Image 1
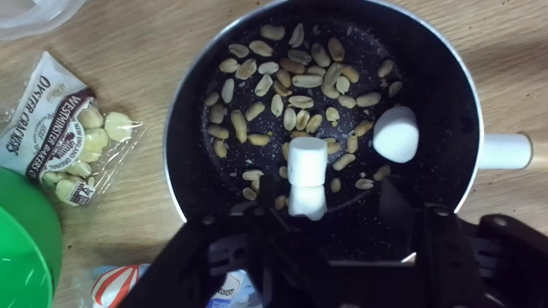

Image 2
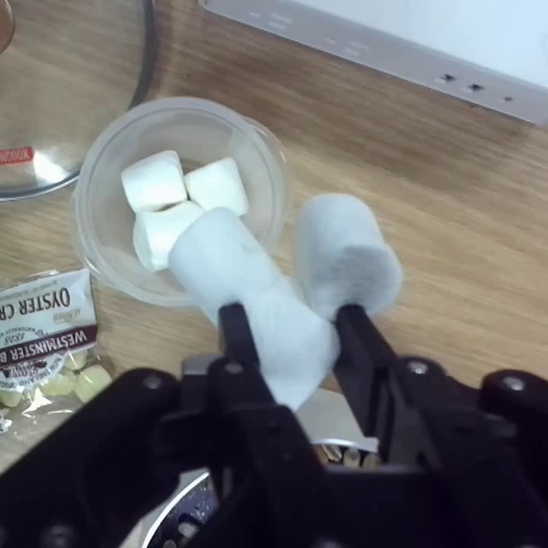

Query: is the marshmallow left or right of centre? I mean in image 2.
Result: left
